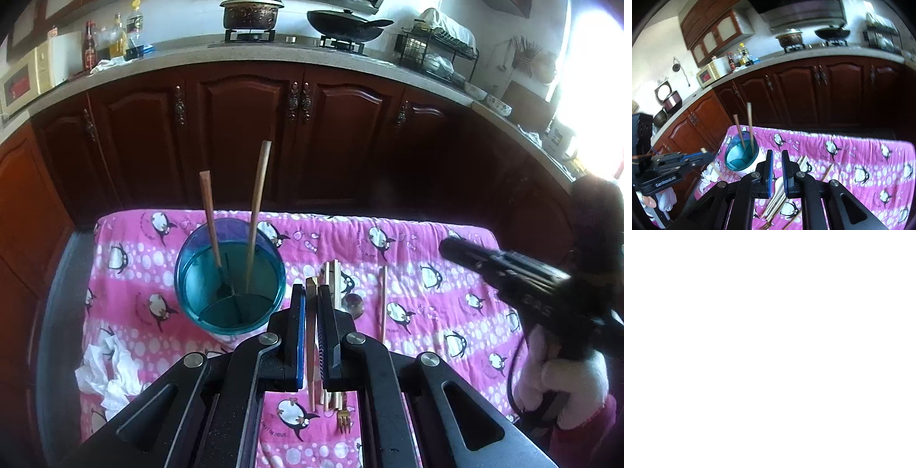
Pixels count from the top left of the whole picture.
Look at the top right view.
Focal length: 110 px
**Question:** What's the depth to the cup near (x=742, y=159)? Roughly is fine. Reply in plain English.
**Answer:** In this image, the depth of the cup near (x=742, y=159) is roughly 32 cm.

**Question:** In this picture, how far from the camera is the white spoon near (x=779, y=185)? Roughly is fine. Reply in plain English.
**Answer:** The z-distance from the camera to the white spoon near (x=779, y=185) is 29 cm.

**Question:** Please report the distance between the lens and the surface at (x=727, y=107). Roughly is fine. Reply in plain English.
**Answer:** The camera sees the surface at (x=727, y=107) at a depth of 130 cm.

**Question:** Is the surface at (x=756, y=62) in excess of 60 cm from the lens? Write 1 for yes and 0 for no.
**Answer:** 1

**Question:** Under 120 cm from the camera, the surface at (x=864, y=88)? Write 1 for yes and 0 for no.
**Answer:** 1

